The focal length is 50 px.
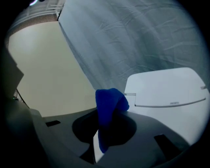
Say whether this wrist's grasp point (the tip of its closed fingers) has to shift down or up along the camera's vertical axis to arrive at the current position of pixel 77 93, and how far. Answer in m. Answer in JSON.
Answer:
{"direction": "down", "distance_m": 0.086}

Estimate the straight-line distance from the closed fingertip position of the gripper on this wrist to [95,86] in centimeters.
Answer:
73.0

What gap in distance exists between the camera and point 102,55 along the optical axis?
40.9 centimetres

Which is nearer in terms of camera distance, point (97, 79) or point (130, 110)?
point (130, 110)

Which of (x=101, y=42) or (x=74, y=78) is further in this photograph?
(x=74, y=78)

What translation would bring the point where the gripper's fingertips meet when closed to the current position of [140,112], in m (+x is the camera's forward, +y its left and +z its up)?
(0.009, -0.112, -0.035)

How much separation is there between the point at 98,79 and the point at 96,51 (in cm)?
34.3

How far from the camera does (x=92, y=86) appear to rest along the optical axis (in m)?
0.854

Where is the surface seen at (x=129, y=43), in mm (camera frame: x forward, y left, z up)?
(246, -154, 252)

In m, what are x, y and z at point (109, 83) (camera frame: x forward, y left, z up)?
(0.598, -0.044, 0.004)

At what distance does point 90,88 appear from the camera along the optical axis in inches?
31.63

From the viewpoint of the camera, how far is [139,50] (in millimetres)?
238

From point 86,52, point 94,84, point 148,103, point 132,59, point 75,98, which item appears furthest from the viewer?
point 94,84

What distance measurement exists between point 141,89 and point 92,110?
0.621 ft

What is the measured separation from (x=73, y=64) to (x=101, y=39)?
1.747 ft

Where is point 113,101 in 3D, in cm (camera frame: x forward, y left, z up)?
(8.6, -1.4, -3.3)

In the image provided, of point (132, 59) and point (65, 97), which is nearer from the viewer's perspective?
point (132, 59)

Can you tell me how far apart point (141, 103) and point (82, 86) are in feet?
2.415

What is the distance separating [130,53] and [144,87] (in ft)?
0.807

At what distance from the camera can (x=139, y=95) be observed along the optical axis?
160 mm

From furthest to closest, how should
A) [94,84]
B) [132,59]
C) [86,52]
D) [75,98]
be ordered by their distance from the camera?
1. [94,84]
2. [75,98]
3. [86,52]
4. [132,59]

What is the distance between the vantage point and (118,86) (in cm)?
54.2

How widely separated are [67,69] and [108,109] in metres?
0.736

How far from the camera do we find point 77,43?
45.2cm

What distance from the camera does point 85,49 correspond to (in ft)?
1.505

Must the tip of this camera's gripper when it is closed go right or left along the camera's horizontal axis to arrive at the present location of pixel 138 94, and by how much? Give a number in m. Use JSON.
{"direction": "right", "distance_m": 0.129}

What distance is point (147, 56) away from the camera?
232 mm
